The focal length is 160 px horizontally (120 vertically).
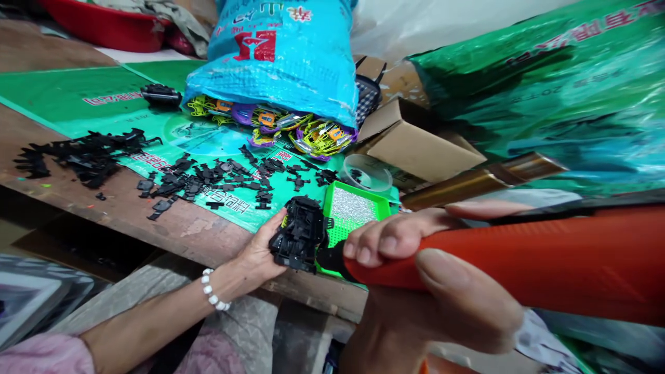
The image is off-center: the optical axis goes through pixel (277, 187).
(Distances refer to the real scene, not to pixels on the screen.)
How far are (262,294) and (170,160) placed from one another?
39.0cm

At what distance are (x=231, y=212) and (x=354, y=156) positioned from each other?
39.4 centimetres

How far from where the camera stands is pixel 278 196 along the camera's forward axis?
34.3 centimetres

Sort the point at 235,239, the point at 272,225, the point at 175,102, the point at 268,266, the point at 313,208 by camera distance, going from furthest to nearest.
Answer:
1. the point at 175,102
2. the point at 313,208
3. the point at 235,239
4. the point at 272,225
5. the point at 268,266

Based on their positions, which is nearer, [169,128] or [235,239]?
[235,239]

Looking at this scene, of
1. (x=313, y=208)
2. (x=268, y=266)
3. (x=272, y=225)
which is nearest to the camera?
(x=268, y=266)

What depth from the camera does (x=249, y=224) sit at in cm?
28.7

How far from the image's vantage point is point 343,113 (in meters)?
0.42

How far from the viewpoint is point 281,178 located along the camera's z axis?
377 millimetres

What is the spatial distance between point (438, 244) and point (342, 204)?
28.2 centimetres

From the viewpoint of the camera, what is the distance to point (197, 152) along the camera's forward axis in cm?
35.8

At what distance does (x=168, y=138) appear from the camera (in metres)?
0.36

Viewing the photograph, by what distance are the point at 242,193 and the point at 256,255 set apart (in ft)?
0.52

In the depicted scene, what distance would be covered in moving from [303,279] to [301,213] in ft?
0.45

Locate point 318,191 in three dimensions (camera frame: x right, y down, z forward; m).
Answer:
(0.098, 0.013, 0.386)

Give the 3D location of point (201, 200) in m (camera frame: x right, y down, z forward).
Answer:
(-0.135, 0.032, 0.291)

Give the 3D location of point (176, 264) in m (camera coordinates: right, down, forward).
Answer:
(-0.236, 0.241, 0.381)

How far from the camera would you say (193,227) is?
262mm

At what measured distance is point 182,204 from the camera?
28.0cm

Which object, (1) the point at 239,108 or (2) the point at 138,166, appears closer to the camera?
(2) the point at 138,166

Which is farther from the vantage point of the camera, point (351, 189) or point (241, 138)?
point (241, 138)

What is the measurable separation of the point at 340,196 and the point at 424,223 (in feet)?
0.95

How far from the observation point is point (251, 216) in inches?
11.74
